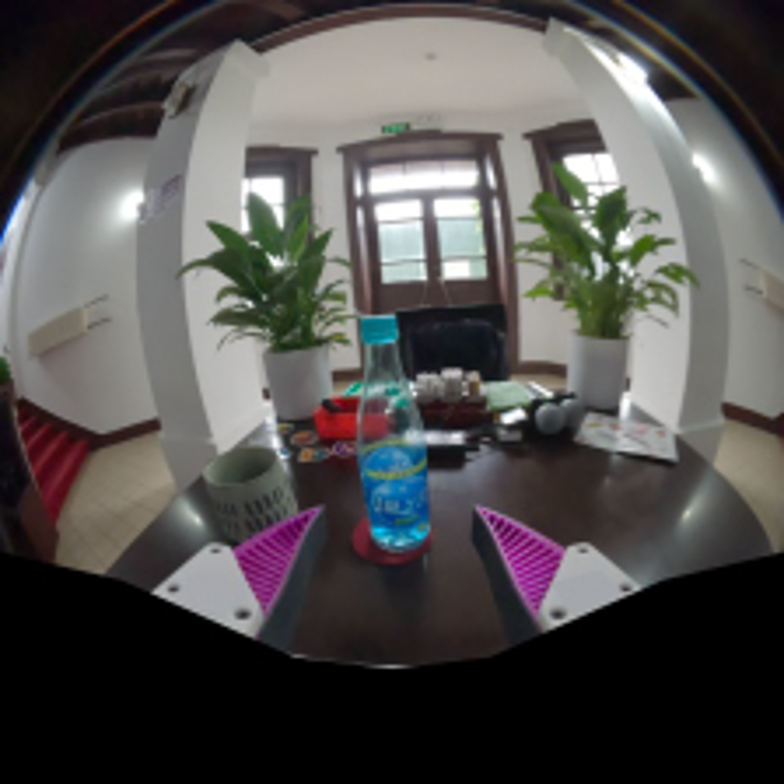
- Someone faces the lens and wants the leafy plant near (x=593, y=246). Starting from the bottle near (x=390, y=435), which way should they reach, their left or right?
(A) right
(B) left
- B
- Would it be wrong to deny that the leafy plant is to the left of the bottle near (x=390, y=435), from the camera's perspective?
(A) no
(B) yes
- A
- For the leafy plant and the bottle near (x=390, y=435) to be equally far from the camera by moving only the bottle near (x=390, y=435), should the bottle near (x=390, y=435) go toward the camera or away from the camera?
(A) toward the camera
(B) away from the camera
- B
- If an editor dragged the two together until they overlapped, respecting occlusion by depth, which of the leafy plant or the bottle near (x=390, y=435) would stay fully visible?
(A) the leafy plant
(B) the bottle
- B
